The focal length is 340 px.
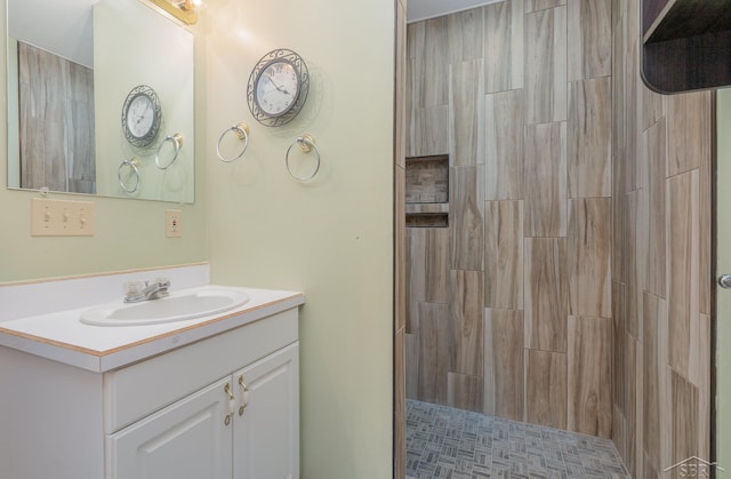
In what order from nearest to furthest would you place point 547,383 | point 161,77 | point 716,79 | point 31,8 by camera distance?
point 716,79, point 31,8, point 161,77, point 547,383

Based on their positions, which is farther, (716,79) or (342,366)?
(342,366)

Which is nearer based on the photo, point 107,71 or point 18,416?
point 18,416

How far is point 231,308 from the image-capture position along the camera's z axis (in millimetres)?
1098

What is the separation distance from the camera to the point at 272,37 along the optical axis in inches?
57.0

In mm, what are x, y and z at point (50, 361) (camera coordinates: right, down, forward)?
(-780, 303, 834)

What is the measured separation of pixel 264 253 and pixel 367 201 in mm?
527

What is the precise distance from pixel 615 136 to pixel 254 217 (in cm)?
195

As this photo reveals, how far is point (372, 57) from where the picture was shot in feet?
4.26

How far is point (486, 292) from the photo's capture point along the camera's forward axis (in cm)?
216

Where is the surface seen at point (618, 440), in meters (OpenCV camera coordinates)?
(1.34, 1.06, 1.78)

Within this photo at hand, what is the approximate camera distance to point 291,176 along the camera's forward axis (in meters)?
1.43

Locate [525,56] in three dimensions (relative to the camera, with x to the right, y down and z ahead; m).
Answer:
(0.98, -1.11, 2.04)

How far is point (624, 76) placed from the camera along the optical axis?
1.67 metres

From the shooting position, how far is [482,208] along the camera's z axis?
2.16 metres

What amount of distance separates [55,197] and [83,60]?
50 cm

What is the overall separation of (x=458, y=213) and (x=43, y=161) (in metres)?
2.01

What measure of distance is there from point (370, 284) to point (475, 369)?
51.4 inches

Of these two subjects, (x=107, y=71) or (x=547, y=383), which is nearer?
(x=107, y=71)

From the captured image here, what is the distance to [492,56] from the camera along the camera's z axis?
2125mm

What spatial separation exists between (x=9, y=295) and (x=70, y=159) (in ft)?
1.52

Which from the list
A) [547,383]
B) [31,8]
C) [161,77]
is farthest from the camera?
[547,383]

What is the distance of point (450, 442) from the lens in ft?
6.19
